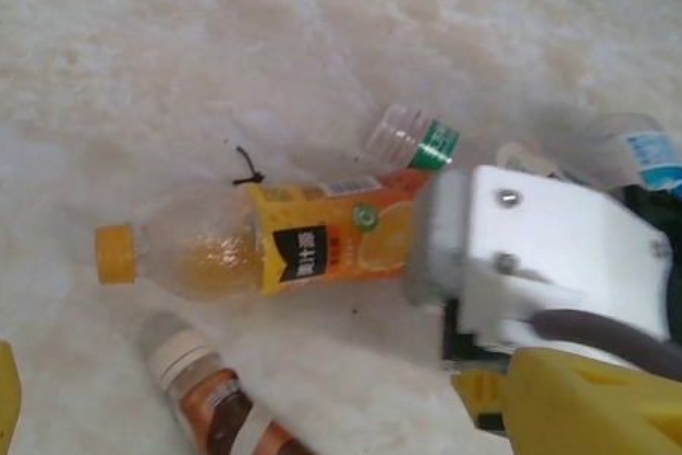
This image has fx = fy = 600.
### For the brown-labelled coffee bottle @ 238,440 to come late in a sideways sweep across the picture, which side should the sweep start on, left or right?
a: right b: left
a

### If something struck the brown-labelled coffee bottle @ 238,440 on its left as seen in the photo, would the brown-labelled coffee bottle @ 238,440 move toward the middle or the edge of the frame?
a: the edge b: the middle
b

